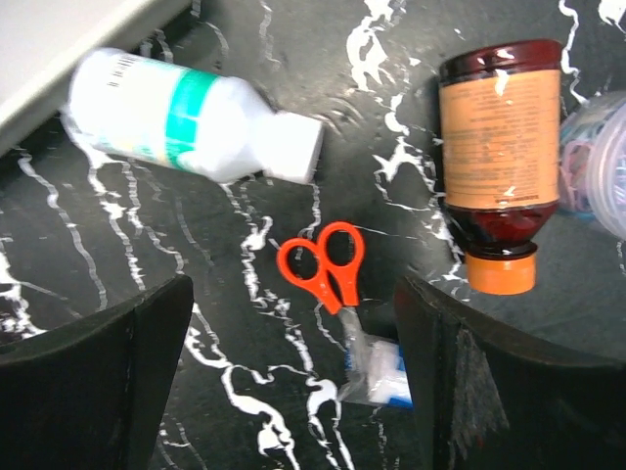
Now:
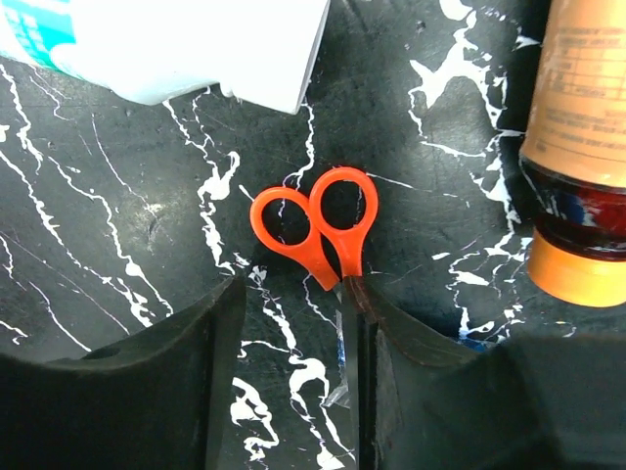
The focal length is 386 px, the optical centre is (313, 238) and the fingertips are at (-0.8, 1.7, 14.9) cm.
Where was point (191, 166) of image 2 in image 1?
[238, 227]
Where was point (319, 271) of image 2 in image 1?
[327, 299]
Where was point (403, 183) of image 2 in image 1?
[379, 231]
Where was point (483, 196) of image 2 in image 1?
[433, 236]
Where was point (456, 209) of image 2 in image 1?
[417, 247]
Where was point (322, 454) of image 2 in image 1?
out of view
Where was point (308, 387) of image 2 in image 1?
[323, 409]
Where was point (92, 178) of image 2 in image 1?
[172, 239]
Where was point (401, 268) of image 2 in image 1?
[386, 295]
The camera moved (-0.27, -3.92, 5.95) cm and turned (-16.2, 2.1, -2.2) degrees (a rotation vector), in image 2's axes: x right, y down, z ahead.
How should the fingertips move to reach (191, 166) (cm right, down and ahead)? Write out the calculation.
Match in image 1: (238, 227)
Lens distortion: small
Without the rotation = (238, 227) rotated by (16.2, -2.1, 2.2) degrees = (222, 110)
Disparity in y = 110 - 166 = -56 px
Pixels from centre = 110 - 238 = -128 px
Depth = (focal length · move down - pixels from centre · move ahead) / disparity = (386 · (-3.92) - (-128) · 5.95) / (-56) = (-1513.12 - (-761.6)) / (-56) = -751.52 / (-56) = 13.4 cm
Right of the camera = (x - centre x) · depth / focal length = (191 - 313) · 13.4 / 386 = -4.2 cm
Down from the camera = (y - centre y) · depth / focal length = (166 - 238) · 13.4 / 386 = -2.5 cm
From the fingertips = (right, down, depth) - fingertips = (-4.2, -2.5, 13.4) - (-0.8, 1.7, 14.9) = (-3.4, -4.2, -1.5) cm
Is that point where the fingertips would close? no
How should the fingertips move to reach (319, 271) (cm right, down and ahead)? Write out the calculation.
Match in image 1: (327, 299)
Lens distortion: small
Without the rotation = (327, 299) rotated by (16.2, -2.1, 2.2) degrees = (312, 189)
Disparity in y = 189 - 271 = -82 px
Pixels from centre = 189 - 238 = -49 px
Depth = (focal length · move down - pixels from centre · move ahead) / disparity = (386 · (-3.92) - (-49) · 5.95) / (-82) = (-1513.12 - (-291.55)) / (-82) = -1221.57 / (-82) = 14.9 cm
Right of the camera = (x - centre x) · depth / focal length = (319 - 313) · 14.9 / 386 = 0.2 cm
Down from the camera = (y - centre y) · depth / focal length = (271 - 238) · 14.9 / 386 = 1.3 cm
From the fingertips = (right, down, depth) - fingertips = (0.2, 1.3, 14.9) - (-0.8, 1.7, 14.9) = (1.0, -0.4, 0.0) cm
Is that point where the fingertips would close? yes
